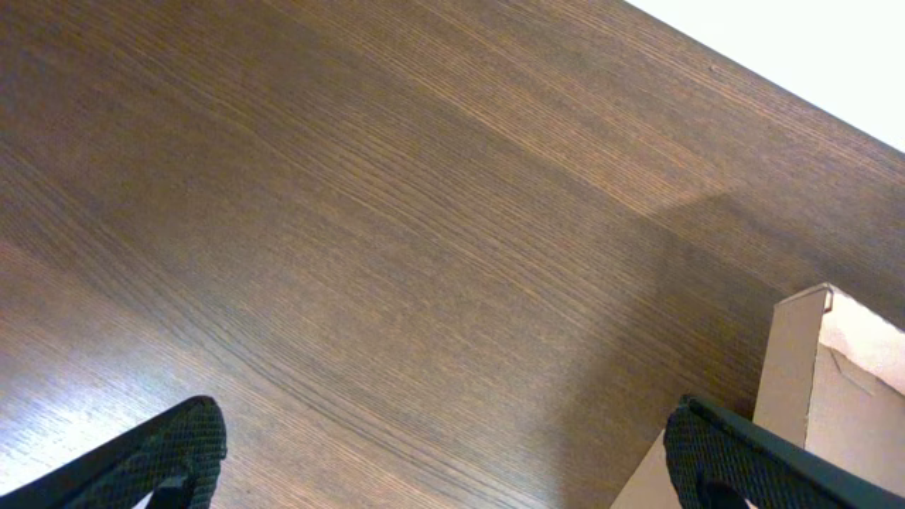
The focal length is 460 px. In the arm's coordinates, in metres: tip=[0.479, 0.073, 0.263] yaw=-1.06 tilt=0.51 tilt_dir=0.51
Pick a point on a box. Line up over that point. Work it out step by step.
Box: at (830, 400)
Spot straight below the gripper: (452, 315)
Offset right in the image ≈ 0.257 m
Offset up in the image ≈ -0.051 m
Image right, in the arm's axes = (cos(yaw), sin(yaw)) = (cos(-1.06), sin(-1.06)) = (0.489, -0.872)
Image up, in the arm's axes = (-sin(yaw), cos(yaw)) = (0.872, 0.489)
Move = offset right × image right + offset up × image up = 0.257 × (0.489, -0.872) + (-0.051) × (0.872, 0.489) = (0.081, -0.249) m
New position = tip + move = (0.479, 0.073) + (0.081, -0.249) = (0.560, -0.176) m
Distance to move = √(0.081² + (-0.249)²) = 0.262 m
Lined up before moving (within 0.02 m)? 0.262 ≥ 0.02, so no
